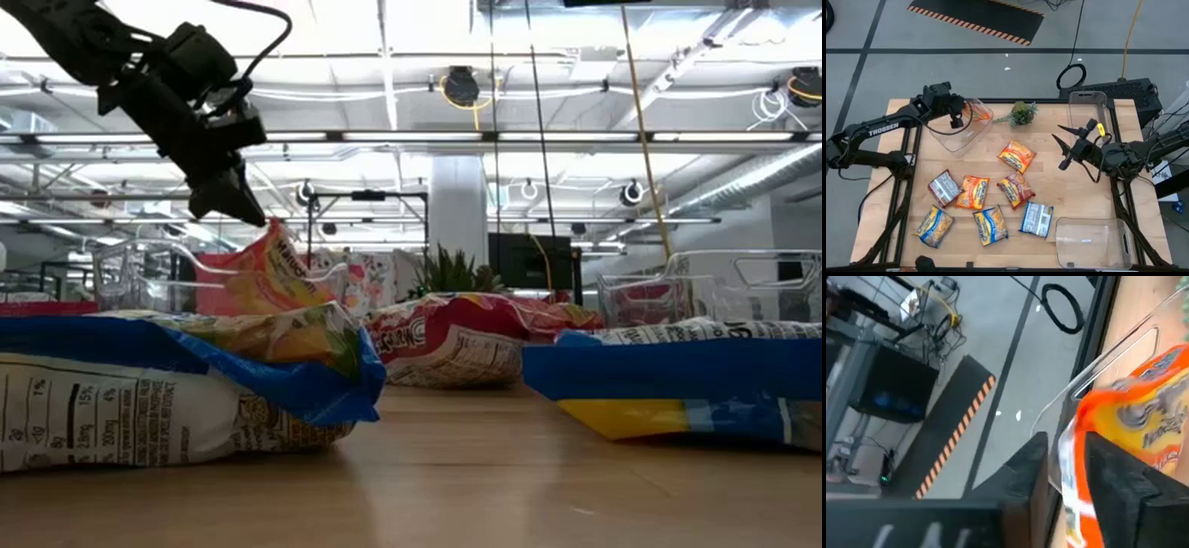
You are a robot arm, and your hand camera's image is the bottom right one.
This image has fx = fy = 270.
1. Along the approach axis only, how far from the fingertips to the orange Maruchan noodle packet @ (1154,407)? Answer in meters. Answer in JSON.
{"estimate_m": 0.021}
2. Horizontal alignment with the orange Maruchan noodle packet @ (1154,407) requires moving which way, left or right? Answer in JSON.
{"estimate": "right"}
